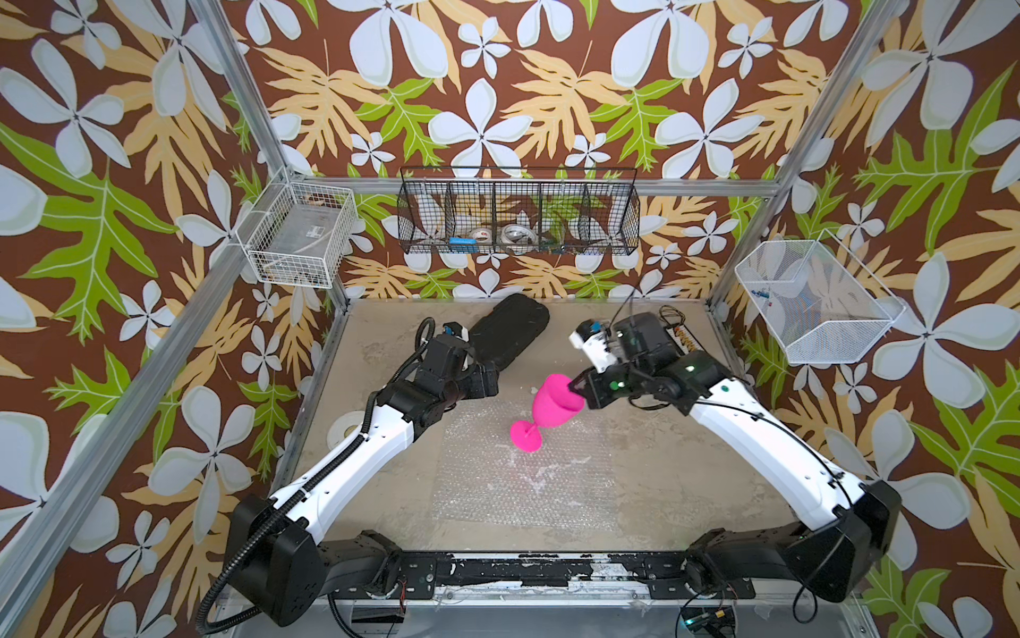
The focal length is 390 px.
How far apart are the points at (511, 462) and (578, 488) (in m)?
0.16
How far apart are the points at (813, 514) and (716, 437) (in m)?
0.12
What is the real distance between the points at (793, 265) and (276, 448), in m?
1.31
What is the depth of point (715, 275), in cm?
120.4
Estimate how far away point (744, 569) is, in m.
0.58
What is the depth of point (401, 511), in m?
0.84
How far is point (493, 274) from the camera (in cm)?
119.5
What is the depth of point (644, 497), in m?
0.86
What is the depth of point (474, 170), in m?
0.94
